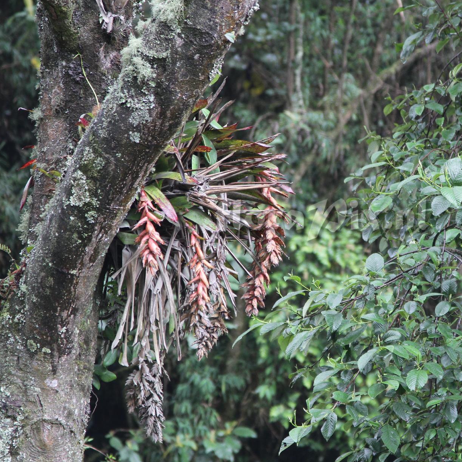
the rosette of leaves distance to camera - 227 cm
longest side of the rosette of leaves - 90 cm
